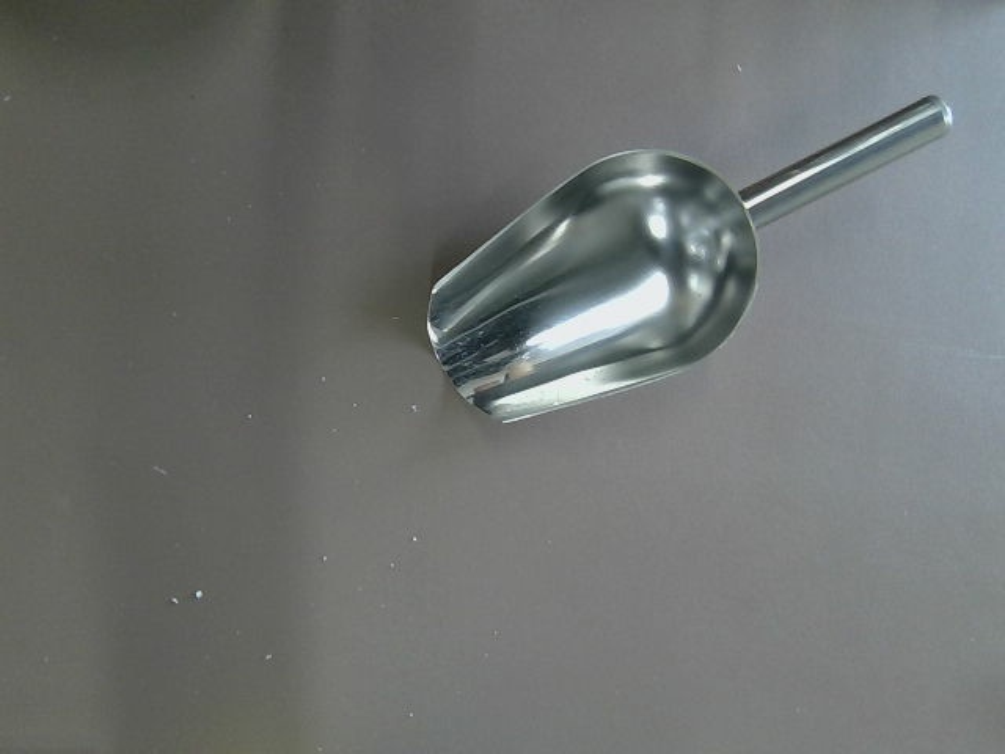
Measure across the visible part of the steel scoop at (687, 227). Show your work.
Actual span: about 8.3 cm
Edges: (635, 150), (745, 311)
Span in pixels = sqrt((745 - 635)^2 + (311 - 150)^2) = 195 px
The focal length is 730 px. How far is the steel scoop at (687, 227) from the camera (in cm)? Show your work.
Depth = focal length * actual span / span in pixels = 730 * 8.3 / 195 = 31.1 cm
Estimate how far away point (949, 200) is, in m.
0.360
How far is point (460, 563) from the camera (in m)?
0.346
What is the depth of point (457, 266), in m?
0.318
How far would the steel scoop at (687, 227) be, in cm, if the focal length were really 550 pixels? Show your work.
Depth = focal length * actual span / span in pixels = 550 * 8.3 / 195 = 23.4 cm
